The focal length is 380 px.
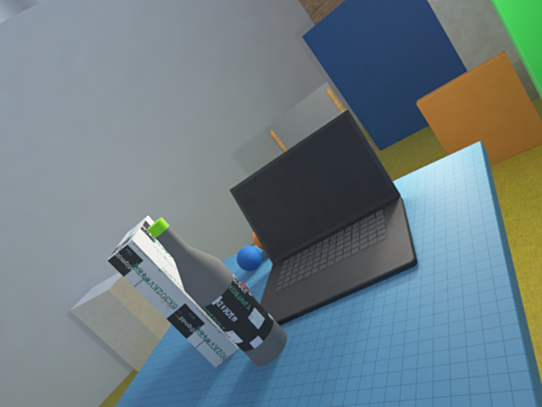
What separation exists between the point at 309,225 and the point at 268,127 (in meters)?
1.327

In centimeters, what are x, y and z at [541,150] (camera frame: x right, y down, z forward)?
(128.5, -25.1, 179.6)

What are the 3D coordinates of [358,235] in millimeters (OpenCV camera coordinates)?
(177, 64, 765)

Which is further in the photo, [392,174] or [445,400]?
[392,174]

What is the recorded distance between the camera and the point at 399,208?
2.454 feet

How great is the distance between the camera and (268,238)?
3.042 ft

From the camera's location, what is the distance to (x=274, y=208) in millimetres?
906

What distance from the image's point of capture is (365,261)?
675mm

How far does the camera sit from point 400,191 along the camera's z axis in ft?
2.714

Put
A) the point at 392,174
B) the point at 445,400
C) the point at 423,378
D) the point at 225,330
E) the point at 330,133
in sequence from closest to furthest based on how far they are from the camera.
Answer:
the point at 445,400 < the point at 423,378 < the point at 225,330 < the point at 330,133 < the point at 392,174

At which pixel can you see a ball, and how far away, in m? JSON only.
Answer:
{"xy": [249, 258], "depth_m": 0.974}

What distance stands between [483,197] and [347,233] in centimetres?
26.9

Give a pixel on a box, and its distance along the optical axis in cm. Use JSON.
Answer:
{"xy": [168, 292], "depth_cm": 69.6}

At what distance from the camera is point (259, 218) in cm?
92.7

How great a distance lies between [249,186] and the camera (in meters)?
0.923

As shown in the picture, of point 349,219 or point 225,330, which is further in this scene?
point 349,219

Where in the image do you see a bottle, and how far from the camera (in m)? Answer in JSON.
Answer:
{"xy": [223, 298], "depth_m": 0.603}

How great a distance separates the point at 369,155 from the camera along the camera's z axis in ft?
2.617

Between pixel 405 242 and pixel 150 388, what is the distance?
648 millimetres

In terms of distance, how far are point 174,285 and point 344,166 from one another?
0.427 m

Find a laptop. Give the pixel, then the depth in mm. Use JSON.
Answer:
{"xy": [325, 220], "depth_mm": 862}
